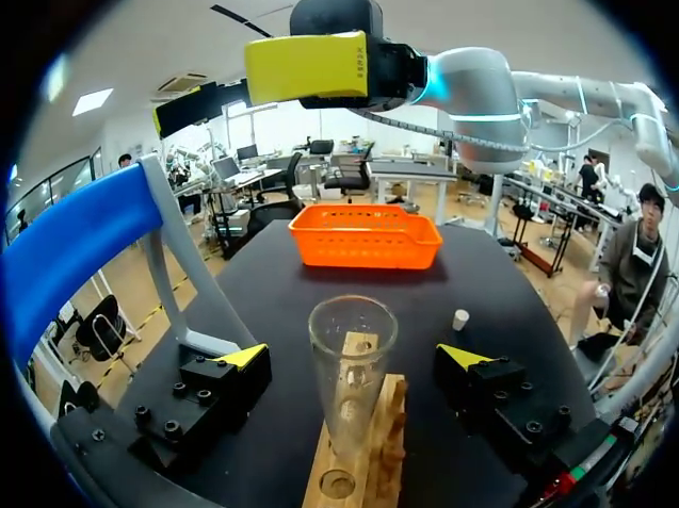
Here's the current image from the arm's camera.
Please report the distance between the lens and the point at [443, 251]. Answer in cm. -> Roughly 48.9 cm.
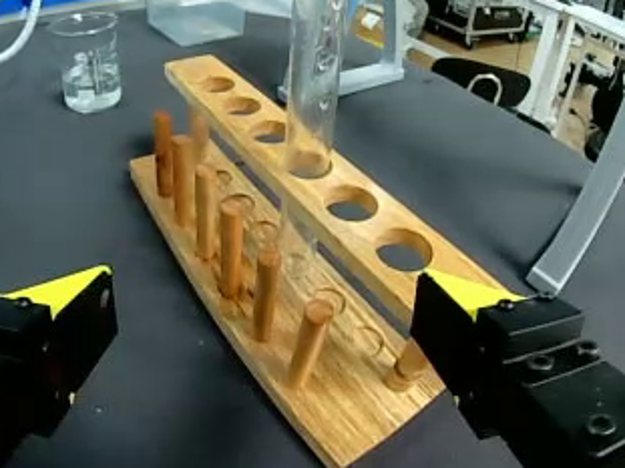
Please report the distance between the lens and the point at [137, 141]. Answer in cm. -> Roughly 32.5 cm.
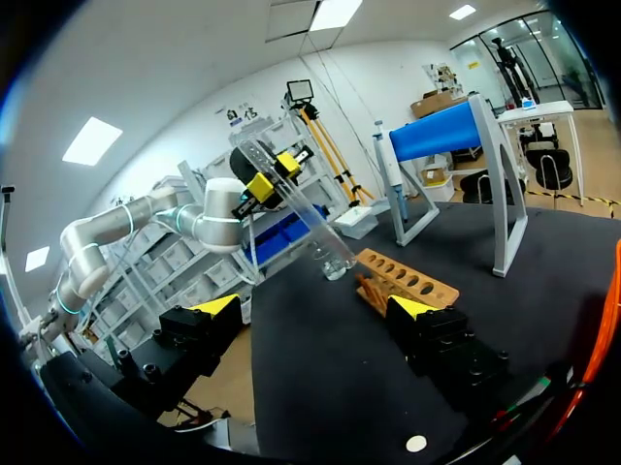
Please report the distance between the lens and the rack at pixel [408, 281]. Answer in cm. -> Roughly 26.8 cm.
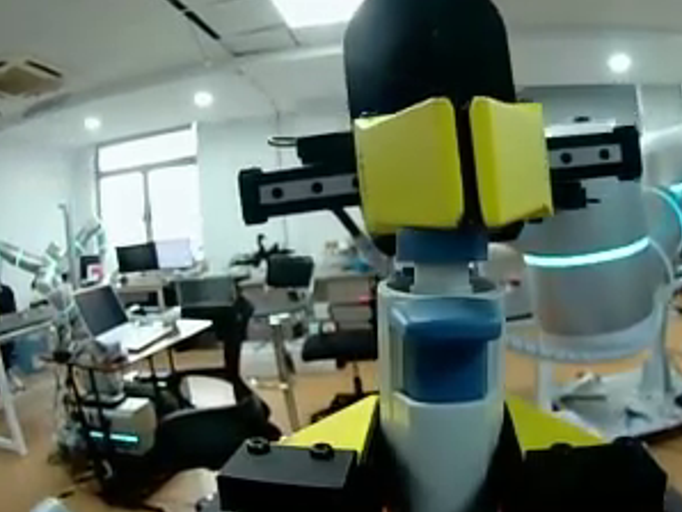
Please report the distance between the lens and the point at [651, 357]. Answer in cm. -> Roughly 211.8 cm.
